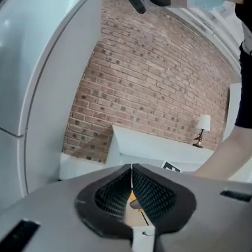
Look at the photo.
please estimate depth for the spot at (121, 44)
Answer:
The spot at (121, 44) has a depth from the camera of 0.808 meters.
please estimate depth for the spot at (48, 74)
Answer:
The spot at (48, 74) has a depth from the camera of 0.306 meters.
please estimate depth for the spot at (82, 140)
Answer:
The spot at (82, 140) has a depth from the camera of 0.881 meters.
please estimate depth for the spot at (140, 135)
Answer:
The spot at (140, 135) has a depth from the camera of 0.797 meters.
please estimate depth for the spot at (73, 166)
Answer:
The spot at (73, 166) has a depth from the camera of 0.876 meters.
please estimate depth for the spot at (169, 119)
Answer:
The spot at (169, 119) has a depth from the camera of 1.037 meters.
